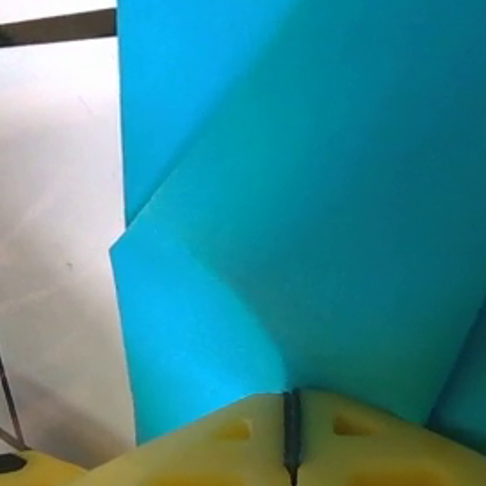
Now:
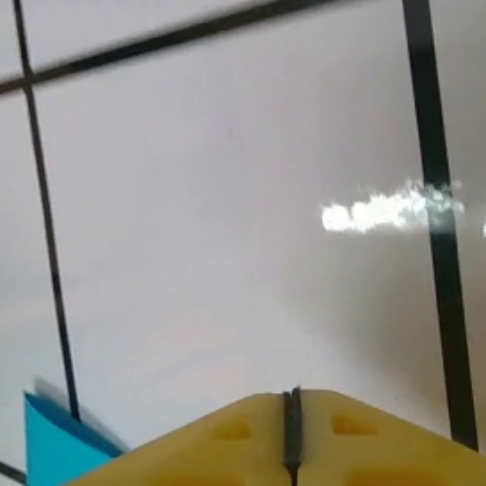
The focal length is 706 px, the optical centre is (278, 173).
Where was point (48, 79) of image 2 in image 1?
out of view
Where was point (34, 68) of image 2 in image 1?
out of view
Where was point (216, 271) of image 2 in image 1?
out of view
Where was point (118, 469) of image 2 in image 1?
on the gripper
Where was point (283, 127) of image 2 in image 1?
out of view
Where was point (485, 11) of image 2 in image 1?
out of view
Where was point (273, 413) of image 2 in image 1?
on the gripper
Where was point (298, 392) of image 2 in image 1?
on the gripper
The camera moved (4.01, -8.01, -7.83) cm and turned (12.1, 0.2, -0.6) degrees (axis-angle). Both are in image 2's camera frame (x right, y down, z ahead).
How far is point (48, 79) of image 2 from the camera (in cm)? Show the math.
Match in image 1: out of view, so can't triangulate
Depth by eye ≈ 15.2 cm
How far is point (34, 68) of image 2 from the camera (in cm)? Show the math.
Match in image 1: out of view, so can't triangulate
Depth by eye ≈ 15.6 cm
